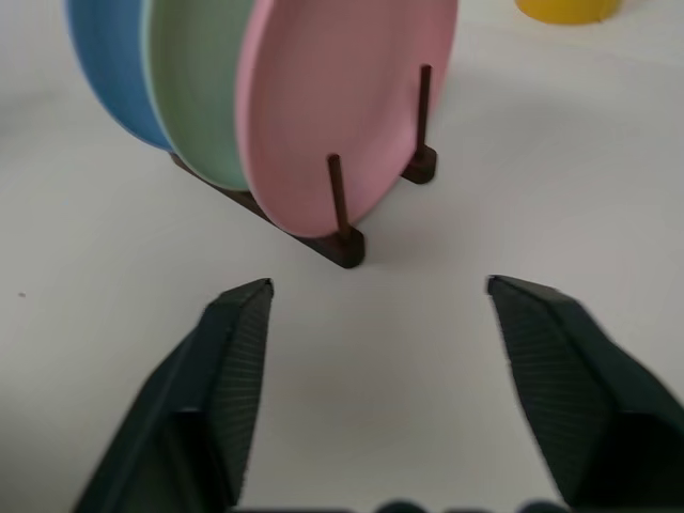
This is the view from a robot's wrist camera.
the point at (435, 153) vs the point at (133, 121) nearer camera: point at (133, 121)
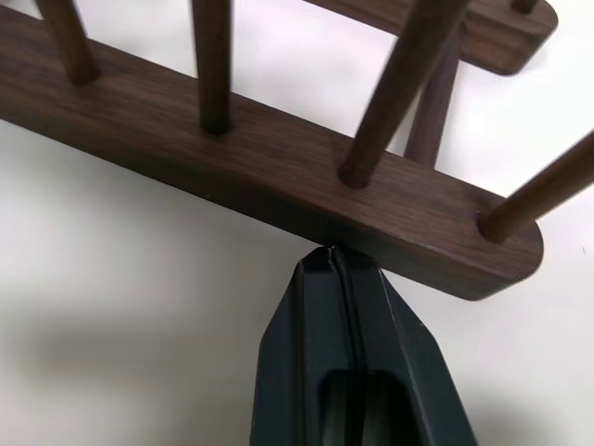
the point at (38, 120) vs the point at (430, 357) nearer camera: point at (430, 357)
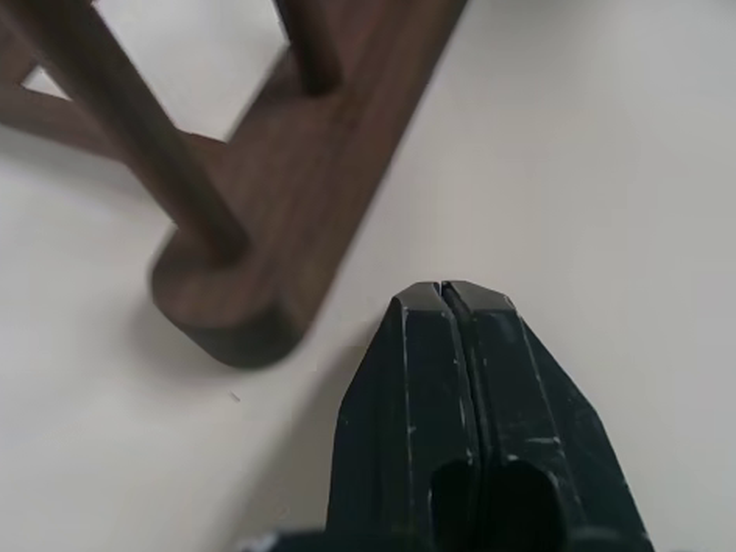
the point at (677, 527) vs the point at (389, 13) nearer camera: point at (677, 527)
